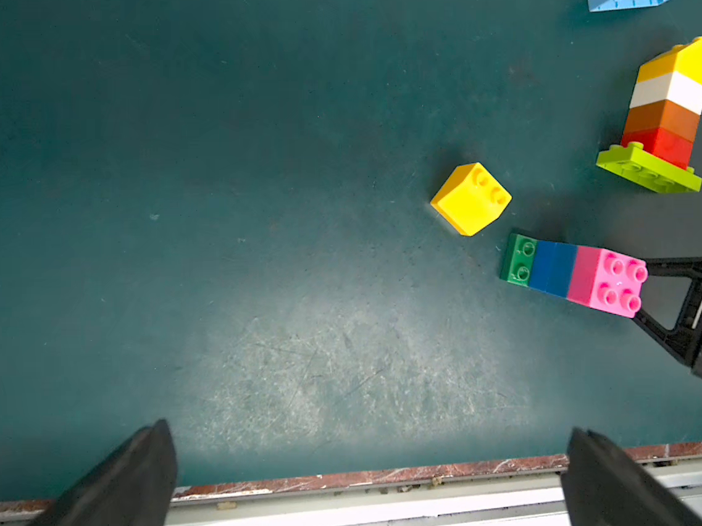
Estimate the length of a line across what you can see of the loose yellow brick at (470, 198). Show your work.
True size ≈ 3.9 cm
Edges: (446, 222), (493, 177)
Size in the image = sqrt((493 - 446)^2 + (222 - 177)^2) = 65 px
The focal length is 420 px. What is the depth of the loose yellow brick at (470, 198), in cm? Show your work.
Distance = focal length * true size / size in the image = 420 * 3.9 / 65 = 25.2 cm
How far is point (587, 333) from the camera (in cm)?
30.5
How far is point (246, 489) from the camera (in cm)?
25.1
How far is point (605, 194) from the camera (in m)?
0.306
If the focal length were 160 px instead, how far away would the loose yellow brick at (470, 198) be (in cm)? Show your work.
Distance = focal length * true size / size in the image = 160 * 3.9 / 65 = 9.6 cm
